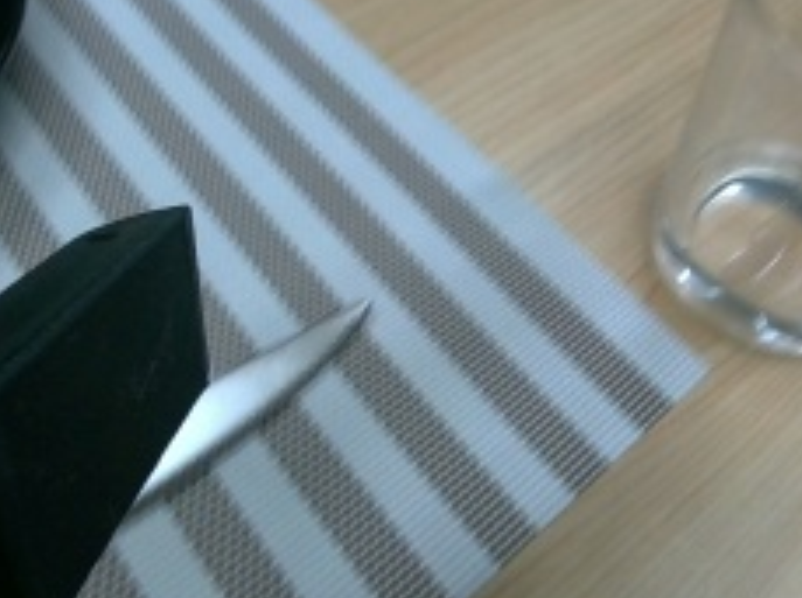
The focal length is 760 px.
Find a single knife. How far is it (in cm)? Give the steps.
Pixel: (253, 389)
Opposite edges: (224, 376), (262, 423)
Size in pixels = sqrt((262 - 224)^2 + (423 - 376)^2) = 60 px
Real size ≈ 1.3 cm
Distance = focal length * real size / size in pixels = 760 * 1.3 / 60 = 16.5 cm
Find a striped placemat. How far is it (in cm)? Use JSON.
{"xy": [316, 201], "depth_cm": 20.7}
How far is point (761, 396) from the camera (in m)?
0.186
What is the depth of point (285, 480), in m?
0.163
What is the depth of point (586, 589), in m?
0.156
